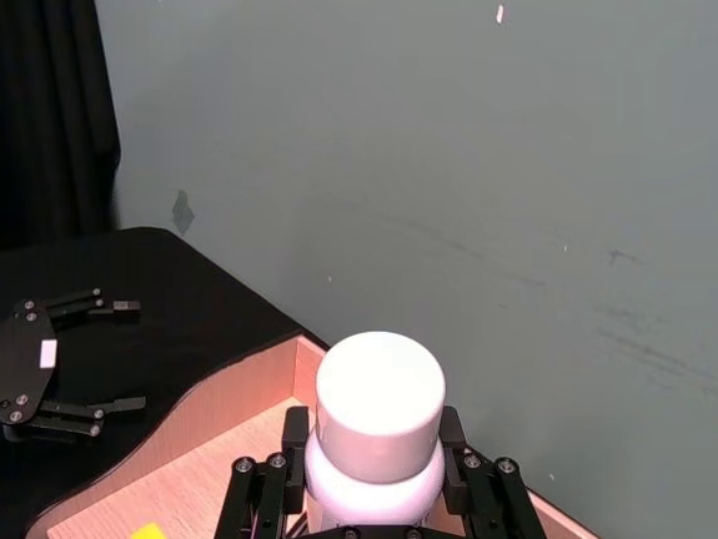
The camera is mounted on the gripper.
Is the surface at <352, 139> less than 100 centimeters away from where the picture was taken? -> Yes
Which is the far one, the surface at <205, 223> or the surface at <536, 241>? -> The surface at <205, 223> is the farther one.
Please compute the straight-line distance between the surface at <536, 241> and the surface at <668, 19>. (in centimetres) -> ~16.3 centimeters
